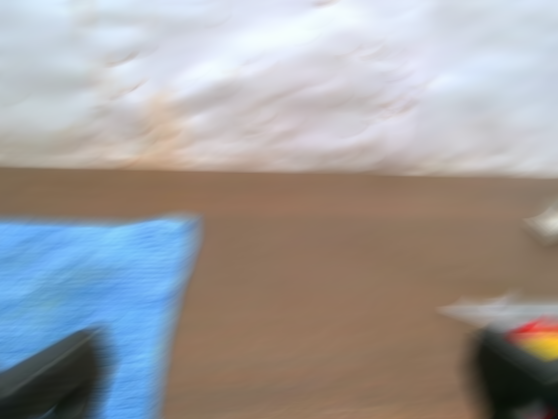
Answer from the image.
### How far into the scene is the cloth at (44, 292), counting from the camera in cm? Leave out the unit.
34.7

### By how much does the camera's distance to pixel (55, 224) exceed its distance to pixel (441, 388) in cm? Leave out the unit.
16.3

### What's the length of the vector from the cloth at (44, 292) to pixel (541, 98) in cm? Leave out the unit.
75.8

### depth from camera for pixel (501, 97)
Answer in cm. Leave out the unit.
61.8

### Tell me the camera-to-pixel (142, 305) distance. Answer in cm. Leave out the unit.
34.1

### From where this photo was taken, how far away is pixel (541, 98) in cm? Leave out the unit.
62.3

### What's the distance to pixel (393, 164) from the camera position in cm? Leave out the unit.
65.3

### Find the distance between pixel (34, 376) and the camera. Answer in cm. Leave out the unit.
7.5

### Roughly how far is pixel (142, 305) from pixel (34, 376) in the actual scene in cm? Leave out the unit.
28.1

